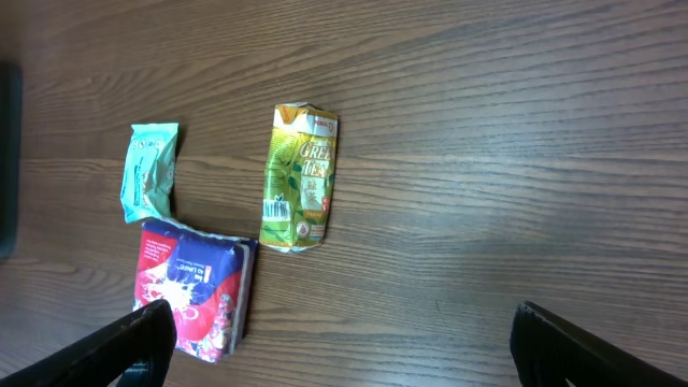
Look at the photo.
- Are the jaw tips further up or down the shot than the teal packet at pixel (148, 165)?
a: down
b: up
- a
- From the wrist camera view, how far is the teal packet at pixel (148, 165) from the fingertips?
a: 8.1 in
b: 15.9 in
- b
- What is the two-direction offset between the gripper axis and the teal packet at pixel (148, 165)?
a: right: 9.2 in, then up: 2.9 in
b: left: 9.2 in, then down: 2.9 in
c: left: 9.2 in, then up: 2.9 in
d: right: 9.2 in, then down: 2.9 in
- b
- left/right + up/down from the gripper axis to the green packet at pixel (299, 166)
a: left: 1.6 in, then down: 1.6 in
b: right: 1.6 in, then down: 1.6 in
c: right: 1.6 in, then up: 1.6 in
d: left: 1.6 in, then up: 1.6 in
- a
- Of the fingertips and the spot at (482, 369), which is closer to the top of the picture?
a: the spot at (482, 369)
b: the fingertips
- b
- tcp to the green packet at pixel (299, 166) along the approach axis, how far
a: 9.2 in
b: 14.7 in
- a
